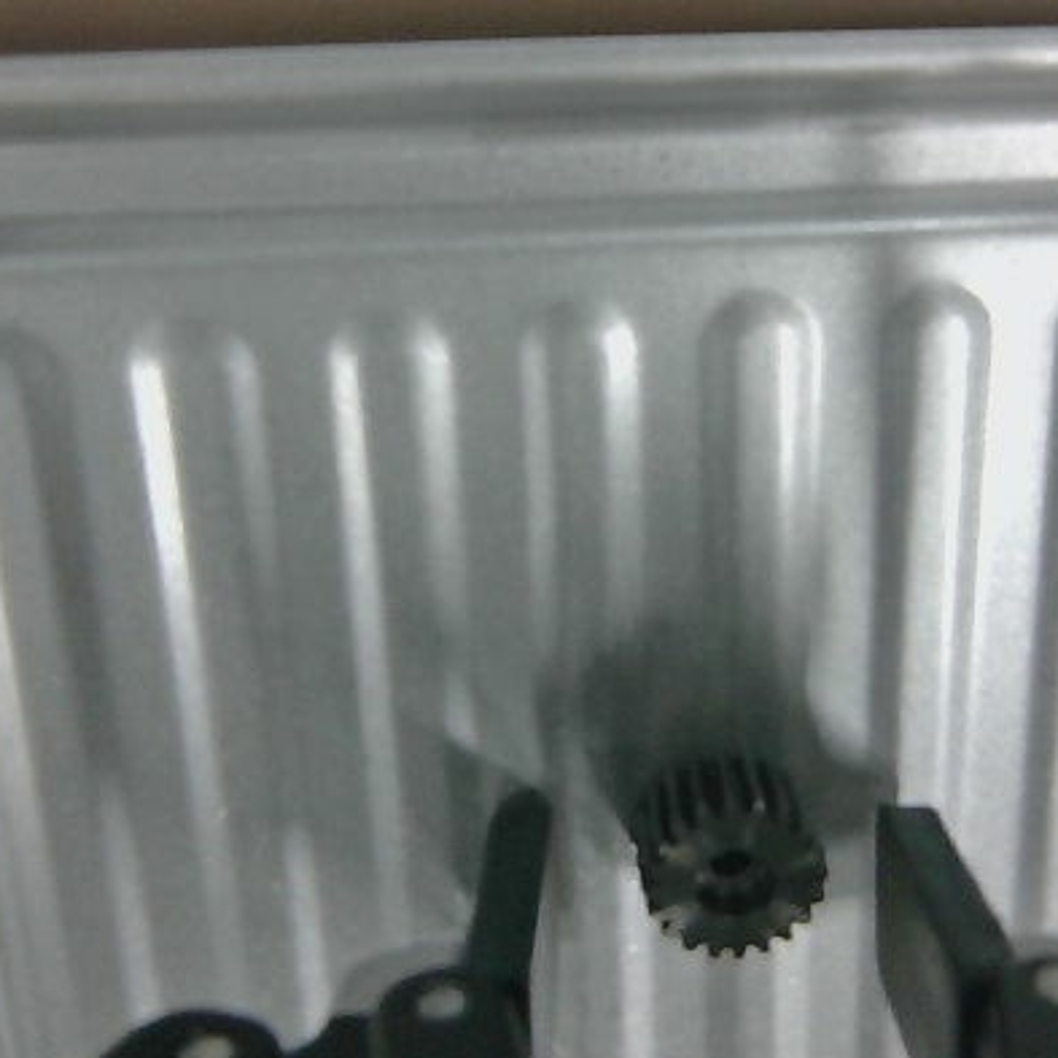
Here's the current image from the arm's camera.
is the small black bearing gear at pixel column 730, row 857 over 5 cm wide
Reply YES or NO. NO.
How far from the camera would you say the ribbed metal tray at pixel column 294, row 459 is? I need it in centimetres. I'd estimate 13.8 cm.
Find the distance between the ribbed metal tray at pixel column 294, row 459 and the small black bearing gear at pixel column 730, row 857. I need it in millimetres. Best guess: 68 mm.
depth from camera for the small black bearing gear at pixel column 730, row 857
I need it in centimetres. Looks like 14.6 cm.
